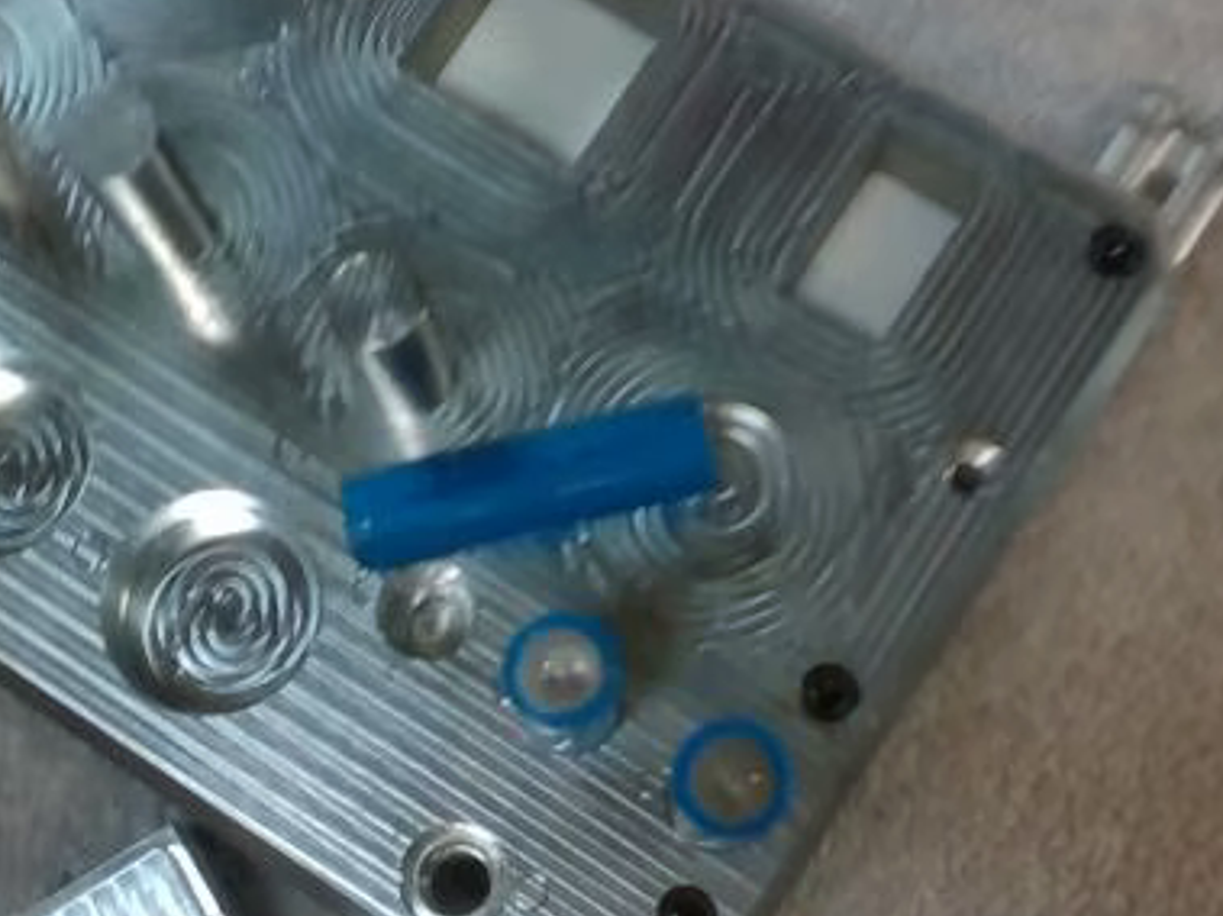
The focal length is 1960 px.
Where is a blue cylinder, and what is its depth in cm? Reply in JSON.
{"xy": [650, 456], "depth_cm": 33.6}
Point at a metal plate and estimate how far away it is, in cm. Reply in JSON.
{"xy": [598, 278], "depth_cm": 36.1}
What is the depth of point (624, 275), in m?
0.361
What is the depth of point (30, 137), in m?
0.376
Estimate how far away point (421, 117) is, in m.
0.371
